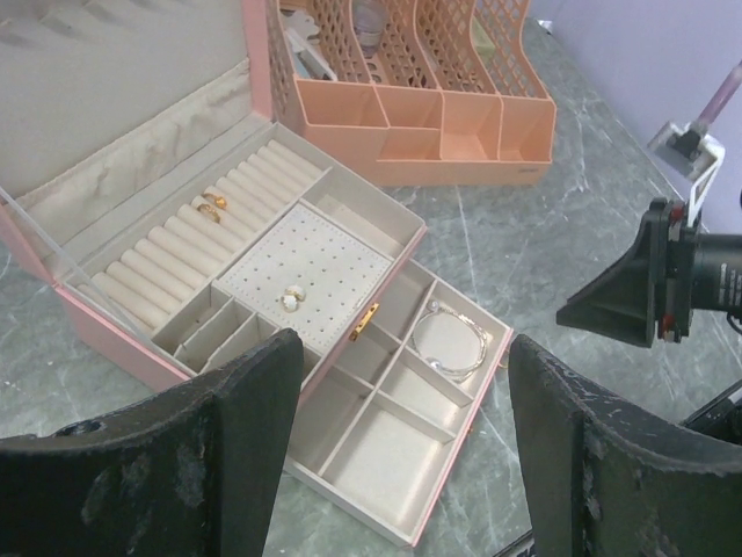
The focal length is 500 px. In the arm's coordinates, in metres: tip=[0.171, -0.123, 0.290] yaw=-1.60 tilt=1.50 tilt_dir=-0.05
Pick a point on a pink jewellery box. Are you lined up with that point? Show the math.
Pink jewellery box: pixel (206, 238)
Going straight down, the gripper lands at: (279, 507)
Gap right in the picture ≈ -0.094 m
Gap up in the picture ≈ 0.174 m
Picture right, in the arm's axes = (cos(yaw), sin(yaw)) = (cos(-1.60), sin(-1.60)) = (-0.029, -1.000)
Picture up, in the arm's axes = (-sin(yaw), cos(yaw)) = (1.000, -0.029)
Move = gap right × picture right + gap up × picture up = -0.094 × (-0.029, -1.000) + 0.174 × (1.000, -0.029) = (0.177, 0.089) m
Goal = tip + move = (0.171, -0.123) + (0.177, 0.089) = (0.348, -0.034) m
Distance to move = √(0.177² + 0.089²) = 0.198 m
Lined up (within 0.02 m)? 0.198 ≥ 0.02, so no
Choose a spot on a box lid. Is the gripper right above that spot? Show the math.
Box lid: pixel (89, 87)
Going straight down, the gripper lands at: (279, 507)
Gap right in the picture ≈ -0.169 m
Gap up in the picture ≈ 0.193 m
Picture right, in the arm's axes = (cos(yaw), sin(yaw)) = (cos(-1.60), sin(-1.60)) = (-0.029, -1.000)
Picture up, in the arm's axes = (-sin(yaw), cos(yaw)) = (1.000, -0.029)
Move = gap right × picture right + gap up × picture up = -0.169 × (-0.029, -1.000) + 0.193 × (1.000, -0.029) = (0.198, 0.163) m
Goal = tip + move = (0.171, -0.123) + (0.198, 0.163) = (0.369, 0.040) m
Distance to move = √(0.198² + 0.163²) = 0.256 m
Lined up (within 0.02 m)? 0.256 ≥ 0.02, so no
